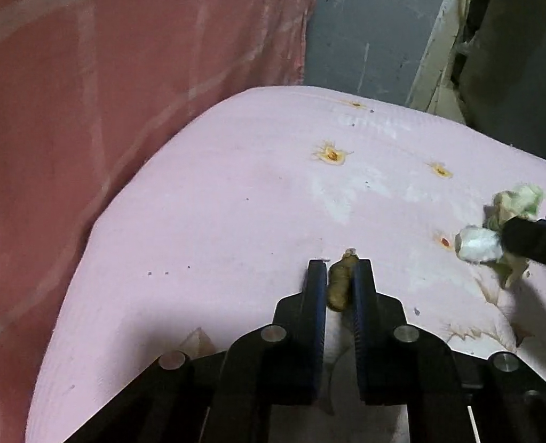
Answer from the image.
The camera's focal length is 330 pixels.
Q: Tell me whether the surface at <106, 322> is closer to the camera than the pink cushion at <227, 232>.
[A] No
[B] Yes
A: B
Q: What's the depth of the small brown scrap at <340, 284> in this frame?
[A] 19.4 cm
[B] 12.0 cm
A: B
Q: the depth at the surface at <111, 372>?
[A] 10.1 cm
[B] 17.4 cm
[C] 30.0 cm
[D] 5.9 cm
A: A
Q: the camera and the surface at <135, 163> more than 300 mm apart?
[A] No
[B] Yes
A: A
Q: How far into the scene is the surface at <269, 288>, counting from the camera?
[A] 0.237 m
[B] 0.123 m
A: B
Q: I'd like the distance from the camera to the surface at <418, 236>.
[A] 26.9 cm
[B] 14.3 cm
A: B
